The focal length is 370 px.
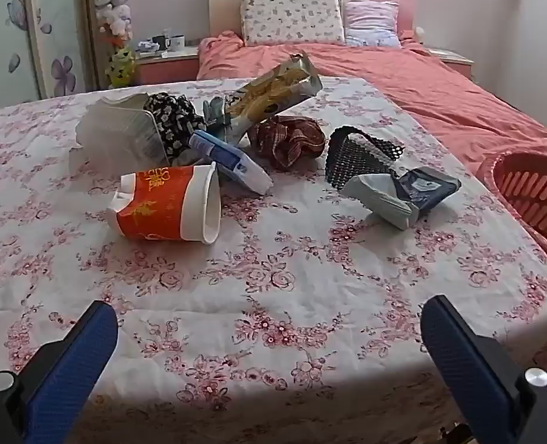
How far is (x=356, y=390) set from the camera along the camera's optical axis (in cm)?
19.6

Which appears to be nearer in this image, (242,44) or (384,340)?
(384,340)

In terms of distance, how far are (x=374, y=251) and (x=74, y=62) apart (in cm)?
241.4

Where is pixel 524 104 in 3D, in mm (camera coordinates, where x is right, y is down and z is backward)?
(2226, -999, -2574)

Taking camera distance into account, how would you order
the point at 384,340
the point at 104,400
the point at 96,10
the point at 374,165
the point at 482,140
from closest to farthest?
the point at 104,400 < the point at 384,340 < the point at 374,165 < the point at 482,140 < the point at 96,10

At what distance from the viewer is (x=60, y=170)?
0.38 m

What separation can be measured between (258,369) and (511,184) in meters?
0.48

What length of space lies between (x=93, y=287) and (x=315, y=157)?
25.9 cm

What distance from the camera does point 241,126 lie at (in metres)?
0.37

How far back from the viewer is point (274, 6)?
6.872 ft

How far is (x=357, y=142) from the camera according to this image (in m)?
0.43

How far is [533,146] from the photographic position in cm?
102.9

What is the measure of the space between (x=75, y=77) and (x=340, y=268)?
2400 mm

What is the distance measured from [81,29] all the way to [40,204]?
2419 millimetres

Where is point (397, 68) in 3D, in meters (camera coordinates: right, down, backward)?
(0.684, -0.834, -1.808)

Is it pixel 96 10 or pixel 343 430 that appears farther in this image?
pixel 96 10

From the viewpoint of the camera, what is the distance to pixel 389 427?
0.761ft

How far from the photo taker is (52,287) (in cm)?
23.5

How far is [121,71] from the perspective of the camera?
87.58 inches

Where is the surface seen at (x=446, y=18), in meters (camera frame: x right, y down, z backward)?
(1.452, -1.671, -2.470)

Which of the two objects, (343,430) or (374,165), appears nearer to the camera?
(343,430)

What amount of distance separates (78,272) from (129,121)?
149 mm

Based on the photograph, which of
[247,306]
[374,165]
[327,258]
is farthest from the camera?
[374,165]
